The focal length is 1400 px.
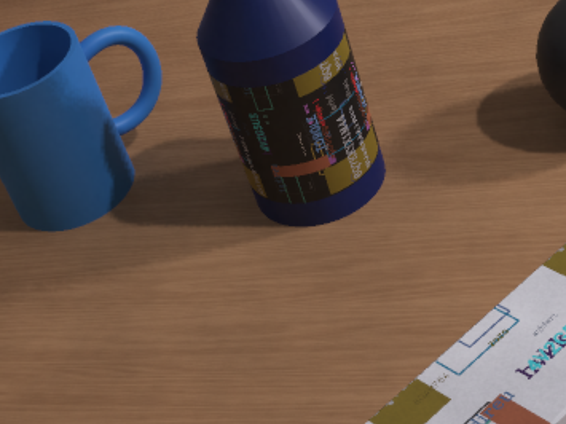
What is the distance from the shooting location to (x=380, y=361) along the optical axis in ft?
1.919

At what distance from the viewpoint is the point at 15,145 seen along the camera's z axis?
0.681m

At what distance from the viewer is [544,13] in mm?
745

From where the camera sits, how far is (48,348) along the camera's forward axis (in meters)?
0.649

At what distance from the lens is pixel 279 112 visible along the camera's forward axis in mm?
621

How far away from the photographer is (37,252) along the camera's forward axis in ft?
2.320
